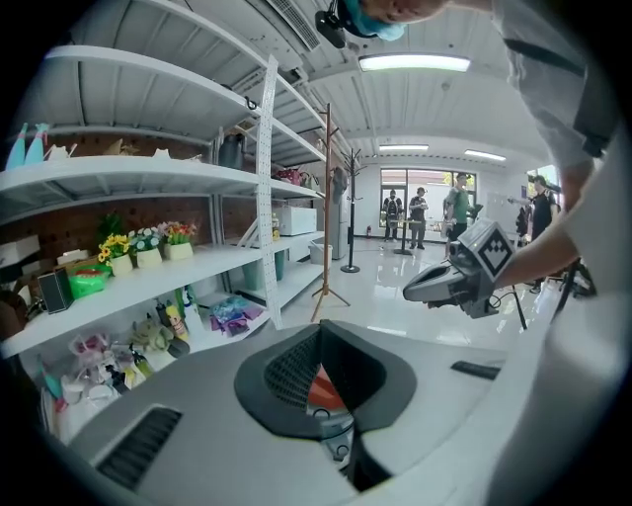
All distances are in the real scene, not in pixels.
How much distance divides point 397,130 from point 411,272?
3.024m

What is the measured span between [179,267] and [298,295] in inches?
45.50

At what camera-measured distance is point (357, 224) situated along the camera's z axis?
5.018 m

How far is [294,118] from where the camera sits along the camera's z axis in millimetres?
1232

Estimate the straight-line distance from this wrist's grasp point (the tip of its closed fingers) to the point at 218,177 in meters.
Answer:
0.727

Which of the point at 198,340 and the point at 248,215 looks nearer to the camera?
the point at 198,340

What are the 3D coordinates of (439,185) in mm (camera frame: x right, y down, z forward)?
(4046, -2219, 3885)

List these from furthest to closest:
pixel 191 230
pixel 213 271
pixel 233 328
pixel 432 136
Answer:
pixel 432 136 > pixel 233 328 > pixel 191 230 > pixel 213 271

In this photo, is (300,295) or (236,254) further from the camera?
(300,295)

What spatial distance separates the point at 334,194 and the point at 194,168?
2.914 feet

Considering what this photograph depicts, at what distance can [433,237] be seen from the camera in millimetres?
4371

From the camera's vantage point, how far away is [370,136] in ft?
9.137

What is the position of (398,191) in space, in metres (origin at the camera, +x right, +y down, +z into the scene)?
(2.693, -2.040, 4.438)

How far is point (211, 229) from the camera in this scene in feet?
3.440

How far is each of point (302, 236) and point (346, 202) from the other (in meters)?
1.514

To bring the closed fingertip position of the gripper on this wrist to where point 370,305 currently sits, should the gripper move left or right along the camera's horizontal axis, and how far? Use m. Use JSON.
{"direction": "right", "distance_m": 0.481}

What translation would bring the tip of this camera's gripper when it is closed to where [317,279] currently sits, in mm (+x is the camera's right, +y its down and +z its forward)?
(-15, 301, 1803)

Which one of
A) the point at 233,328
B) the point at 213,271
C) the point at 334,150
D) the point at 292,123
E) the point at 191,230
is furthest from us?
the point at 334,150

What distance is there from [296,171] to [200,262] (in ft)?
3.596

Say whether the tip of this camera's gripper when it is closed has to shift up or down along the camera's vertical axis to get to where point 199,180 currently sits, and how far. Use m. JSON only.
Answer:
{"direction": "up", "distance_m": 0.401}

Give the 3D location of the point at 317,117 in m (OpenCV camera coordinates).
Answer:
(-0.006, -1.380, 1.213)

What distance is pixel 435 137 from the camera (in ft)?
7.521

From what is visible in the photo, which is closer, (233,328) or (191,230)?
(191,230)

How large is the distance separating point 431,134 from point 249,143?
11.849 ft

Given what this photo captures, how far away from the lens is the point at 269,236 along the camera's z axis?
887mm

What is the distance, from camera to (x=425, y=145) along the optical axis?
8.276ft

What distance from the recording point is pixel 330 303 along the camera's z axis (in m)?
1.343
